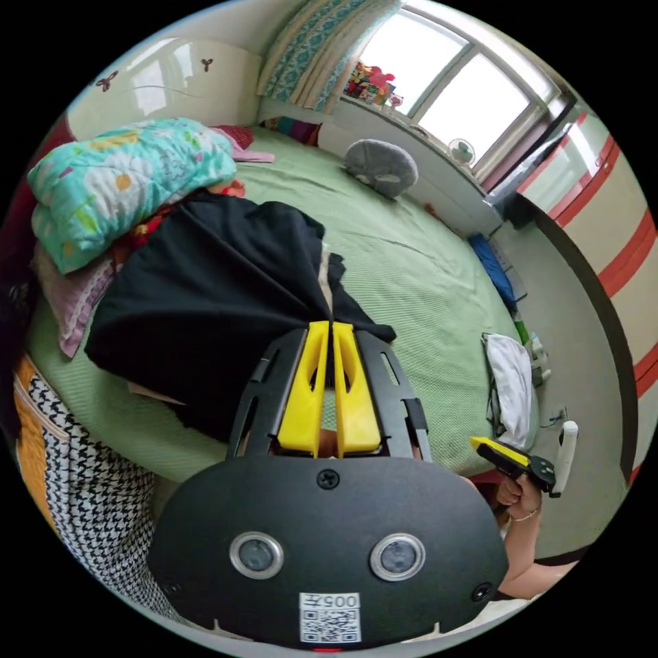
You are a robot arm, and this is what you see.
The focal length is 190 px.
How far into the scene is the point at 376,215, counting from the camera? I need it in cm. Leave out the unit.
75.5
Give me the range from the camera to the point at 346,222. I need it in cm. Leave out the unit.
59.2
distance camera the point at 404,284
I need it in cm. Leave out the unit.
55.7
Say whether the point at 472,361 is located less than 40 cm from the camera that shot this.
No.
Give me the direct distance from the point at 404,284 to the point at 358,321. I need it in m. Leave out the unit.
0.265
